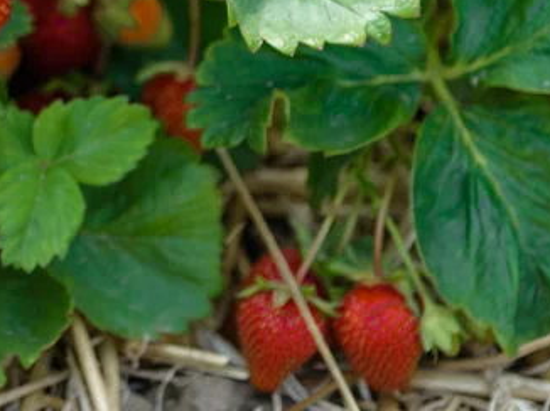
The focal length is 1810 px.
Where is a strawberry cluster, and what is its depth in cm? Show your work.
Position in the image: (351, 327)
Edges: (237, 312), (420, 344)
Apparent size = √((420 − 237)² + (344 − 312)²) = 186 px
Real size ≈ 4.9 cm
Depth = focal length × real size ÷ apparent size = 1810 × 4.9 ÷ 186 = 47.7 cm
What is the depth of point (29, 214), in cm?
46.1
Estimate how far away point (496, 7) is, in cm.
49.2
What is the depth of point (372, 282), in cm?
48.5
